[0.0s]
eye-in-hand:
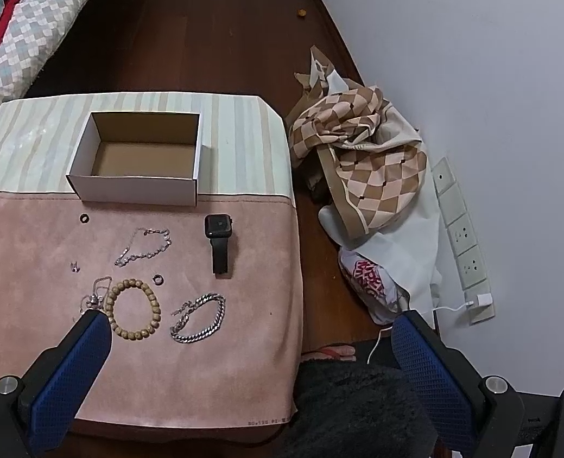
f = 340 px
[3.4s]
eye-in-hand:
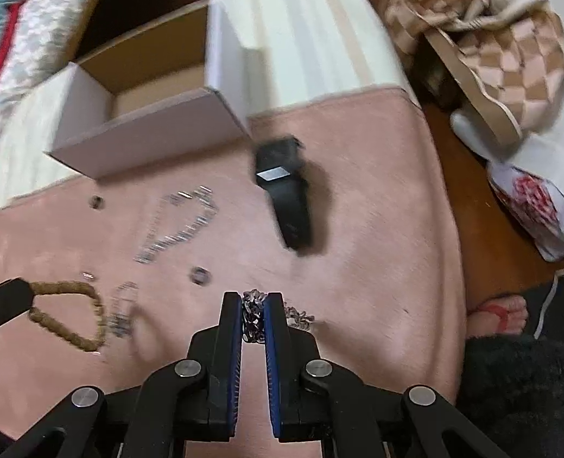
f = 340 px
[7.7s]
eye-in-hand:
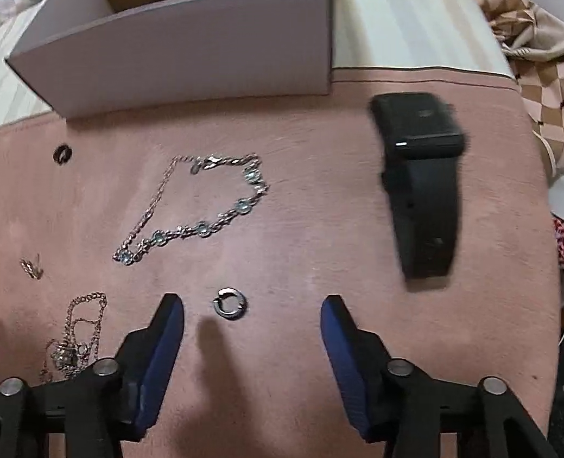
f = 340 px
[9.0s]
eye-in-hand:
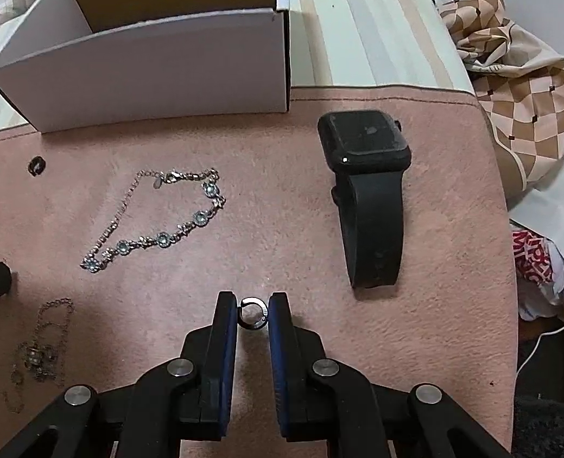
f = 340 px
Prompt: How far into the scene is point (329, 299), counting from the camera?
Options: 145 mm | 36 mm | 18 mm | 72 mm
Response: 145 mm

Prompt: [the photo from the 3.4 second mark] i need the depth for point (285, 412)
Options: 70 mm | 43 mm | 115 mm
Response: 70 mm

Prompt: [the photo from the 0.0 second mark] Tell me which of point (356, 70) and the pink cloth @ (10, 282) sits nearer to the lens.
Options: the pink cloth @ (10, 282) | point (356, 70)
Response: the pink cloth @ (10, 282)

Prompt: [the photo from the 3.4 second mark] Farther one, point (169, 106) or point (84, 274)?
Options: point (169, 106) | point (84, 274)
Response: point (84, 274)

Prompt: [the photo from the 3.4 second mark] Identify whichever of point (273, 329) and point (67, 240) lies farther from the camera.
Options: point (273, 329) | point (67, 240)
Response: point (67, 240)

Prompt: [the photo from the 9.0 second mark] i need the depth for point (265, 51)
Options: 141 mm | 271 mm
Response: 141 mm

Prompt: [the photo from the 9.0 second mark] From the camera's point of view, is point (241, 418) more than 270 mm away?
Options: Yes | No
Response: No

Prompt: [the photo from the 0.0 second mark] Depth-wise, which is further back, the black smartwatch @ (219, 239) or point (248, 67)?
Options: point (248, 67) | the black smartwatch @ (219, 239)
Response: point (248, 67)

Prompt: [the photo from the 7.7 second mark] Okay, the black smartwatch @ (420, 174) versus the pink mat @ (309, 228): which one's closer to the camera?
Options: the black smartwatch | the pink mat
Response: the black smartwatch

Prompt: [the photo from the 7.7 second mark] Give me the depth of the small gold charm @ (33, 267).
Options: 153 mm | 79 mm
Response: 153 mm

